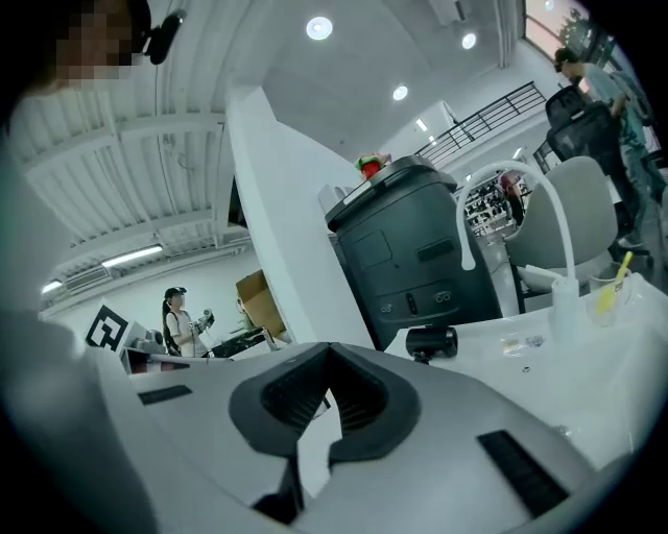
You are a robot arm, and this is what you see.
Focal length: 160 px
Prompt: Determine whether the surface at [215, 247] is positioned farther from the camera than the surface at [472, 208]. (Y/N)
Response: N.

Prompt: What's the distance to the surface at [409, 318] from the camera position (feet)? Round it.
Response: 2 feet.

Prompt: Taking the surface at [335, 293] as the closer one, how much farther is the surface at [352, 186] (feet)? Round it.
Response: 7 feet.

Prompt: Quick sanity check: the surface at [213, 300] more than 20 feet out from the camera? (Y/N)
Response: N.

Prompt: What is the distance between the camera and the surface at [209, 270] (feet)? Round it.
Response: 11 feet.

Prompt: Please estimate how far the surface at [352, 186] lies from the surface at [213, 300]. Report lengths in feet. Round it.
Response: 13 feet.

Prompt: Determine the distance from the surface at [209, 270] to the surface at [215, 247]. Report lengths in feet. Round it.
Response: 2 feet.

